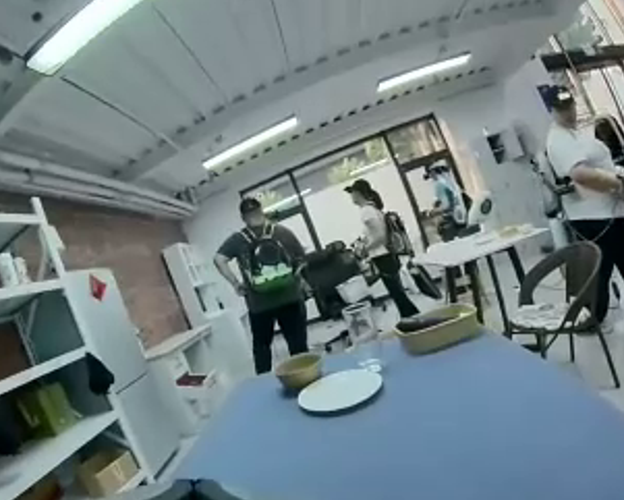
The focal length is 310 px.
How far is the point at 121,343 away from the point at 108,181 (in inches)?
72.63

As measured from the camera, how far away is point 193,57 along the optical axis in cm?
238.3

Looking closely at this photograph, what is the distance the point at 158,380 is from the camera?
229.1cm

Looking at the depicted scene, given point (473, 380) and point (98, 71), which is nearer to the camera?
point (473, 380)

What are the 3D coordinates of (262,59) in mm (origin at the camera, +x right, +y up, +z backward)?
(-353, 1802, -2871)

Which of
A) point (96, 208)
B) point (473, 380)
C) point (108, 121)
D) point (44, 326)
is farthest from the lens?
point (96, 208)

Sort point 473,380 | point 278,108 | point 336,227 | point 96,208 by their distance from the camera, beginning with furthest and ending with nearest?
1. point 336,227
2. point 278,108
3. point 96,208
4. point 473,380

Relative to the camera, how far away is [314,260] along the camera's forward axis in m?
3.866

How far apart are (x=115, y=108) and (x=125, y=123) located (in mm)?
280

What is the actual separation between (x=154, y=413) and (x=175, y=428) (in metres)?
0.289

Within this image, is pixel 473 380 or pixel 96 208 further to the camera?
pixel 96 208

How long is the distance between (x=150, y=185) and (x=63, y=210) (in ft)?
5.873

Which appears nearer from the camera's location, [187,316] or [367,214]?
[367,214]

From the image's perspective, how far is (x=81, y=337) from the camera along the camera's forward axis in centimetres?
138.0

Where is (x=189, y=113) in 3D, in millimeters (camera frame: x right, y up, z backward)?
(-1177, 1495, -3122)

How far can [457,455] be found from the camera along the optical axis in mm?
322

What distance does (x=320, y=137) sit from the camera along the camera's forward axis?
508.1cm

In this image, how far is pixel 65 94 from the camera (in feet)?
6.137

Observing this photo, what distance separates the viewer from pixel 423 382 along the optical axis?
0.528 m

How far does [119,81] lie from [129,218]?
76.35 inches

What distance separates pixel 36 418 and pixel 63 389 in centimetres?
30.0

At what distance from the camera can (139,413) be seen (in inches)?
64.01

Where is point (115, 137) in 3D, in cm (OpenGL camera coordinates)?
(-187.4, 125.1, -276.7)
